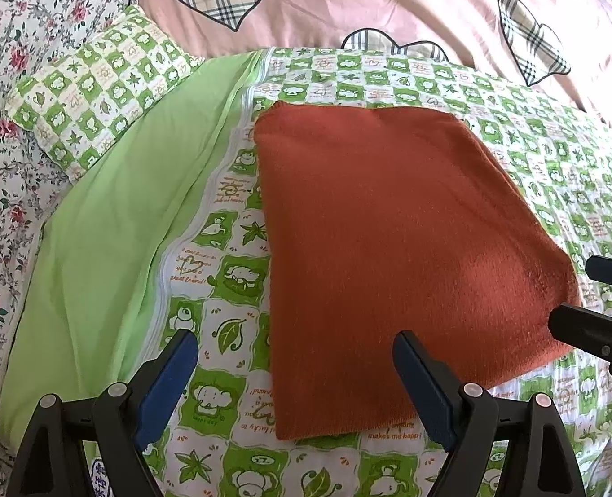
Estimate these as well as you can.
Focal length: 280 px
Q1. Camera-to-spot at pixel 116,358 range? (Unit: inches) A rough figure will do.
A1. The scene depth at the spot at pixel 116,358 is 6 inches.

Q2. Judging from the image, how far is the spot at pixel 116,358 from the spot at pixel 457,324? (Unit: inches) A rough figure will do.
A2. distance from the spot at pixel 116,358 to the spot at pixel 457,324 is roughly 10 inches

Q3. What's the distance to the spot at pixel 222,36 from the camera position? (Unit: inches) A rough figure will do.
A3. The estimated depth of the spot at pixel 222,36 from the camera is 17 inches.

Q4. The spot at pixel 509,256 and the spot at pixel 475,82: distance? (Unit: inches) A rough figure will do.
A4. Taking depth into account, the spot at pixel 509,256 and the spot at pixel 475,82 are 15 inches apart.

Q5. Estimate depth: the spot at pixel 204,95. (Unit: inches) A rough figure will do.
A5. In camera coordinates, the spot at pixel 204,95 has a depth of 15 inches.

Q6. For the log: distance between the spot at pixel 463,96 and the spot at pixel 204,95? (Unit: inches) A rough figure will do.
A6. The distance from the spot at pixel 463,96 to the spot at pixel 204,95 is 17 inches.

Q7. Say which is more distant from the camera: the spot at pixel 463,96 or the spot at pixel 509,256.
A7. Given the spot at pixel 463,96 and the spot at pixel 509,256, the farther one from the lens is the spot at pixel 463,96.

